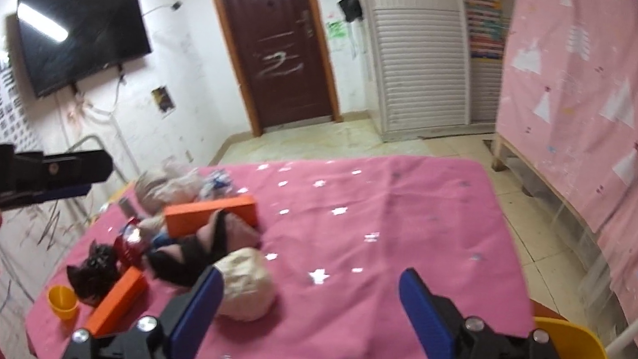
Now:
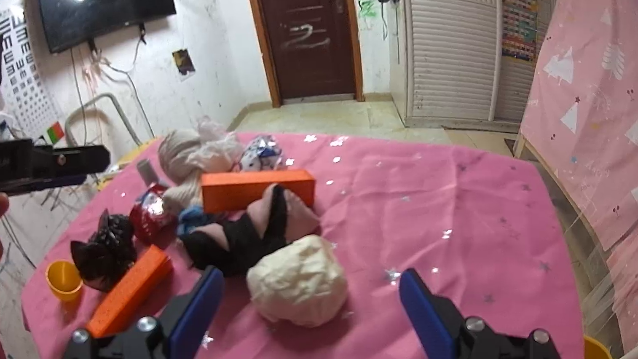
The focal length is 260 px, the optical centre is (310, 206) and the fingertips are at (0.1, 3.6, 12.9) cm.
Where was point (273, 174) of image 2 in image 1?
[223, 201]
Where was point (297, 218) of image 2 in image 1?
[237, 235]
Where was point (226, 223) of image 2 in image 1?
[182, 243]
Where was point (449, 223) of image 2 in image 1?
[376, 226]
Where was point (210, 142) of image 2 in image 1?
[174, 179]
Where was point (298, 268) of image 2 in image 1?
[229, 272]
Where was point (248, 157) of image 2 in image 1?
[205, 189]
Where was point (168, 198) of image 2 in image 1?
[142, 227]
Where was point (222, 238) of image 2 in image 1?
[178, 254]
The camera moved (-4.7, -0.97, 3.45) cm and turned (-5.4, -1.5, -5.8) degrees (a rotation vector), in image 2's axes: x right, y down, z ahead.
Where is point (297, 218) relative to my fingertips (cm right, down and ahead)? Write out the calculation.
In image 1: (237, 235)
Lens distortion: small
Without the rotation = (237, 235) rotated by (5.4, 1.5, 5.8) degrees = (243, 203)
Disparity in x = 243 − 297 = -54 px
Pixels from centre = 243 − 310 = -67 px
Depth = (focal length × move right − pixels from centre × move ahead) / disparity = (260 × (-4.7) − (-67) × 3.45) / (-54) = (-1222 − (-231.15)) / (-54) = -990.85 / (-54) = 18.3 cm
Right of the camera = (x − centre x) × depth / focal length = (297 − 310) × 18.3 / 260 = -0.9 cm
Down from the camera = (y − centre y) × depth / focal length = (218 − 206) × 18.3 / 260 = 0.8 cm
From the fingertips = (right, down, depth) − fingertips = (-0.9, 0.8, 18.3) − (0.1, 3.6, 12.9) = (-1.0, -2.8, 5.4) cm
Between the fingers? no
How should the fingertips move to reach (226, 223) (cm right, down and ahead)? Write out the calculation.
In image 1: (182, 243)
Lens distortion: too large to triangulate
Estimated depth ≈ 16.6 cm
Right of the camera ≈ -5.6 cm
Down from the camera ≈ 1.1 cm
From the fingertips = (right, down, depth) − fingertips = (-5.6, 1.1, 16.6) − (0.1, 3.6, 12.9) = (-5.7, -2.5, 3.7) cm
Between the fingers? no
